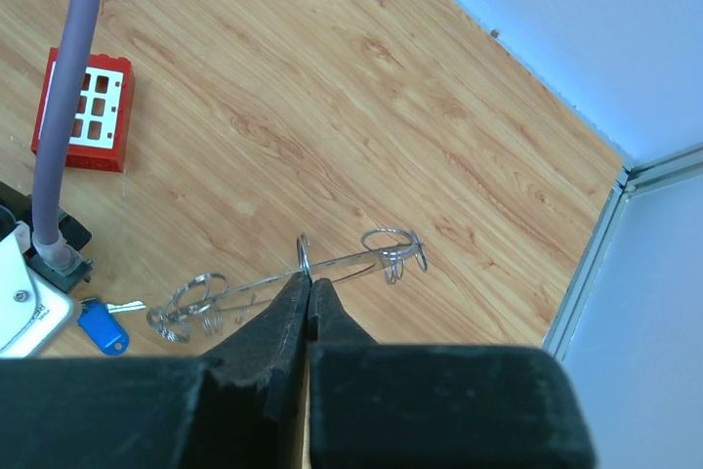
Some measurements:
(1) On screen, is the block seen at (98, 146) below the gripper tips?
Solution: No.
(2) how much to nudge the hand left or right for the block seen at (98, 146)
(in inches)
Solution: Left: 7.3 inches.
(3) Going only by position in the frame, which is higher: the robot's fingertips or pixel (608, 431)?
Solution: The robot's fingertips.
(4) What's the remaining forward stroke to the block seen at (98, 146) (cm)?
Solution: ~19.4 centimetres.
